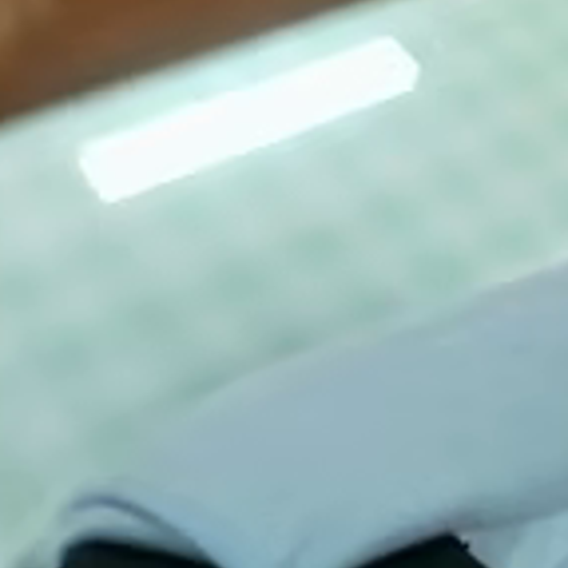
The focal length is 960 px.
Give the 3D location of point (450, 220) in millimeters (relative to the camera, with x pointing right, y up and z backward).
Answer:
(141, 54, -807)

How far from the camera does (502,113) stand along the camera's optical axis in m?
0.89

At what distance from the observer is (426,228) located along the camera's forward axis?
0.80 metres

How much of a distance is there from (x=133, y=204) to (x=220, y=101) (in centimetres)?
13.9

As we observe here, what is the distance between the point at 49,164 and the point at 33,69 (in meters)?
0.11

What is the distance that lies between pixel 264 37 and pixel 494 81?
223 millimetres

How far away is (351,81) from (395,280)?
221mm

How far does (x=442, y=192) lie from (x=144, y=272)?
269mm

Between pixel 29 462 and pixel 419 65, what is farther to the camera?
pixel 419 65

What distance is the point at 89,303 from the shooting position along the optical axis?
71.4 cm

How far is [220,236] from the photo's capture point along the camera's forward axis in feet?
2.51

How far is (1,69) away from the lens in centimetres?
82.7

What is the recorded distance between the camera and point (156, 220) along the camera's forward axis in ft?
2.51

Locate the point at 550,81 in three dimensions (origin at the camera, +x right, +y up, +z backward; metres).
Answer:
(0.257, 0.196, -0.923)

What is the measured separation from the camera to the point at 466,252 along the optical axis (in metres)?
0.79

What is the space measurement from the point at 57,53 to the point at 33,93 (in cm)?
5.1

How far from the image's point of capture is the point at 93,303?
714 mm

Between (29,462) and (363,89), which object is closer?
(29,462)

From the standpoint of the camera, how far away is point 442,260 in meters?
0.78

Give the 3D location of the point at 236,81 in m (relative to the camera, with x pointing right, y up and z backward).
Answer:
(-0.043, 0.182, -0.861)
